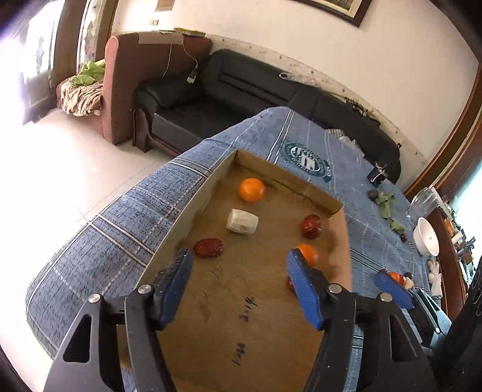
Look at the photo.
The true width of the white chunk at column 241, row 222 is 1.3 inches.
At full length, the red date at column 206, row 248 measures close to 1.2 inches.
The range from the camera to the white chunk at column 241, row 222 is 8.0 inches.
A grasp on the red date at column 206, row 248 requires a jaw opening of about 0.8 inches.
